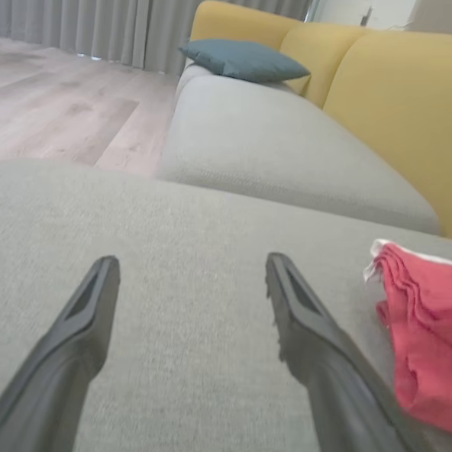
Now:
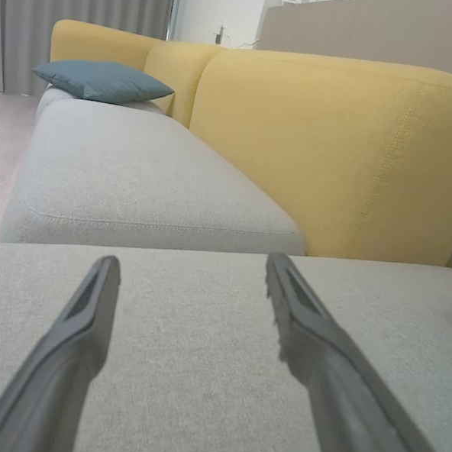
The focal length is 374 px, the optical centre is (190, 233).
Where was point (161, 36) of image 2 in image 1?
[300, 17]
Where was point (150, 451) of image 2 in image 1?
hidden
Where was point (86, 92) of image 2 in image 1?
[226, 70]
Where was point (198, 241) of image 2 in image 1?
[332, 211]
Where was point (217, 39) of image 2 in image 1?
[364, 20]
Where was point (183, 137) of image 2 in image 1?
[318, 117]
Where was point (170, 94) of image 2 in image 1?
[306, 75]
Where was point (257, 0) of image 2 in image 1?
out of view
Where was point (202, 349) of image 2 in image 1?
[349, 279]
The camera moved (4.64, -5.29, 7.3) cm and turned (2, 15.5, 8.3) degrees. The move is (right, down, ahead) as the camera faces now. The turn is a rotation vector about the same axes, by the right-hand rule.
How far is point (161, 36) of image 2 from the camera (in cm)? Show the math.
Match in image 1: (300, 17)
Lens distortion: small
Without the rotation = (300, 17) rotated by (-2, -15.5, -8.3) degrees = (166, 34)
Parallax in x = 166 − 161 = 5 px, too small to triangulate
Estimated depth ≈ 343.6 cm
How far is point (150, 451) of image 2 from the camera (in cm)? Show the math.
Match in image 1: hidden, so can't triangulate
Estimated depth ≈ 22.0 cm
